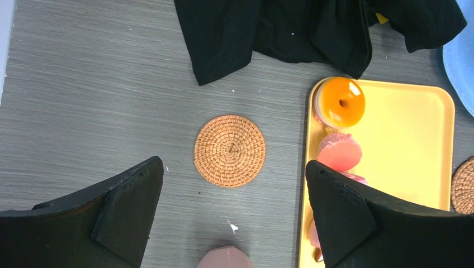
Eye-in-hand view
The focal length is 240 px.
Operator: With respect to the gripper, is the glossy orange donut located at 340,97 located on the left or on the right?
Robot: right
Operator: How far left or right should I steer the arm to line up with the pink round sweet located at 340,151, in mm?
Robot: right 133
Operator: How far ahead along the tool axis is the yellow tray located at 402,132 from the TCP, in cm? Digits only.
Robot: 14.8
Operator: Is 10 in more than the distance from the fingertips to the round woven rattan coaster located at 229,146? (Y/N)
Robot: Y.
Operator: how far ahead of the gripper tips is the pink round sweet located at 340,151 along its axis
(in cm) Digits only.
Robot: 9.8
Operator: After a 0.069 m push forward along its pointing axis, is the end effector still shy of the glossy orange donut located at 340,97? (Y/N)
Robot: Y.
